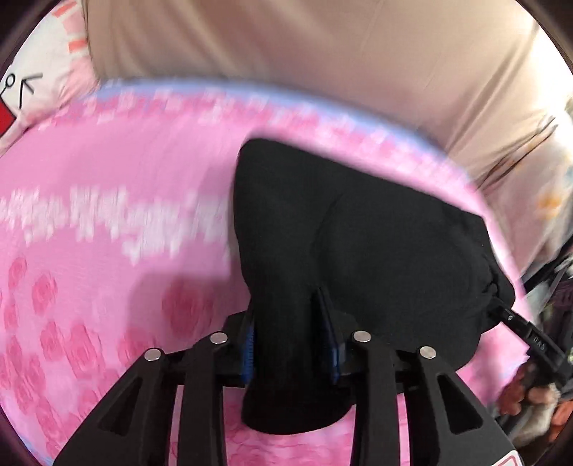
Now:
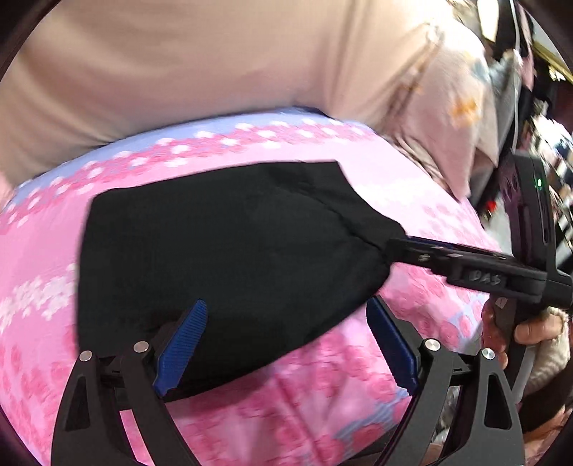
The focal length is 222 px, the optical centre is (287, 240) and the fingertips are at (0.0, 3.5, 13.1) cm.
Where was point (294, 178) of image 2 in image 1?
[459, 222]
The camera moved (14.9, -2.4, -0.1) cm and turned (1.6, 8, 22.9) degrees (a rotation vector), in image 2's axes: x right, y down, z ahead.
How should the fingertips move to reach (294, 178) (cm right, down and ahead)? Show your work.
In image 1: (459, 222)
Lens distortion: too large to triangulate
Depth by eye ≈ 23.6 cm
Right of the camera = (x - centre x) · depth / focal length = (294 - 287) · 23.6 / 222 = 0.7 cm
Down from the camera = (y - centre y) · depth / focal length = (178 - 240) · 23.6 / 222 = -6.6 cm
Offset = (right, down, depth) - fingertips = (0.7, -6.6, 23.6) - (0.0, 3.5, 13.1) = (0.7, -10.1, 10.5) cm
Between the fingers? no
